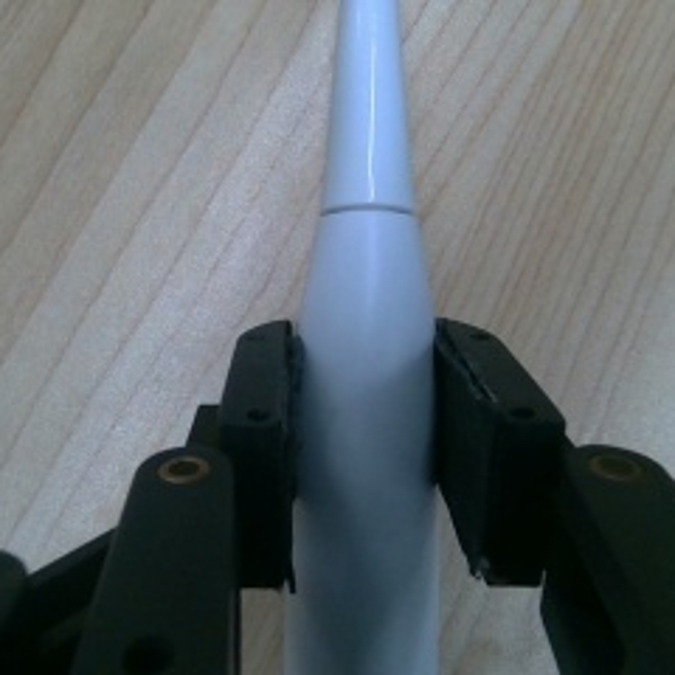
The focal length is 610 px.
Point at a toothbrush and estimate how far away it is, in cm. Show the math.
Location: (364, 409)
Edge pixels: (302, 337), (431, 337)
Span in pixels = 431 − 302 = 129 px
Real span ≈ 1.9 cm
Distance from the camera = focal length × real span / span in pixels = 610 × 1.9 / 129 = 9.0 cm
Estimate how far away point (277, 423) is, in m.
0.07
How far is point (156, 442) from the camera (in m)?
0.11
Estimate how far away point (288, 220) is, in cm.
11.4
